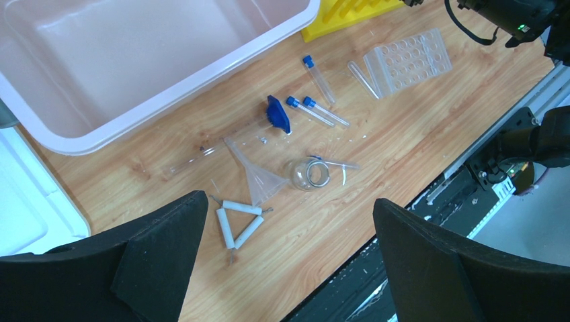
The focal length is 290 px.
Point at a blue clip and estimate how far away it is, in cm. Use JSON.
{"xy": [277, 115], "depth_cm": 38.3}
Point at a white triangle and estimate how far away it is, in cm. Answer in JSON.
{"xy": [236, 218], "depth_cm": 40.3}
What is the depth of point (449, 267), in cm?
7.7
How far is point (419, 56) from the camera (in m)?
0.477
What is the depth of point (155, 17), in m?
0.384
